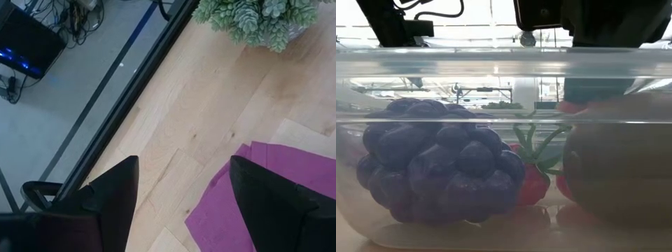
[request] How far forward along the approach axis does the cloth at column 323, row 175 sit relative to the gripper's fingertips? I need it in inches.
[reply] roughly 2.9 inches
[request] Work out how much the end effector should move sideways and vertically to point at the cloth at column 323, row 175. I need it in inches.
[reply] right: 5.0 inches; down: 2.0 inches
